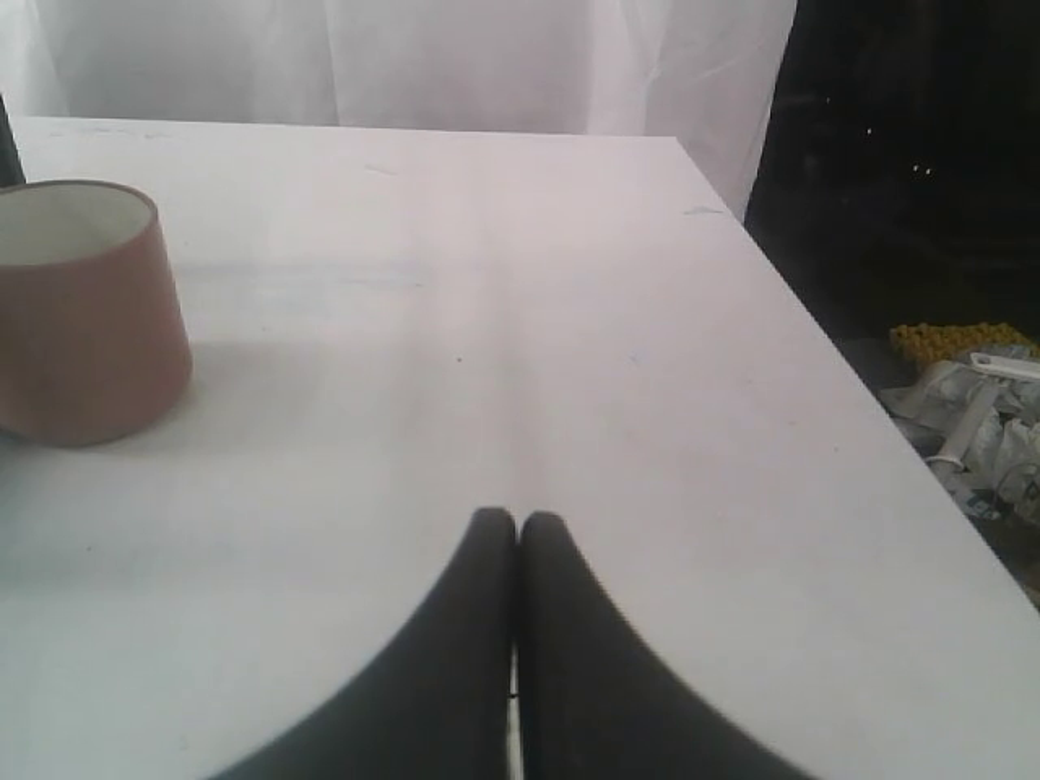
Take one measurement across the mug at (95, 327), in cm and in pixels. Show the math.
Real span: about 11.0 cm
Edge pixels: (95, 182), (95, 442)
Span in the image = 442 - 182 = 260 px
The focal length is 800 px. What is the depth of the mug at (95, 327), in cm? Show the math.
Depth = focal length * real span / span in the image = 800 * 11.0 / 260 = 33.8 cm
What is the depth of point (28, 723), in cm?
24.6
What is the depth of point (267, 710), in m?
0.254
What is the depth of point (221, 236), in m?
0.512
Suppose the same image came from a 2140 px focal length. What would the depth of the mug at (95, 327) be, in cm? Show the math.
Depth = focal length * real span / span in the image = 2140 * 11.0 / 260 = 90.5 cm
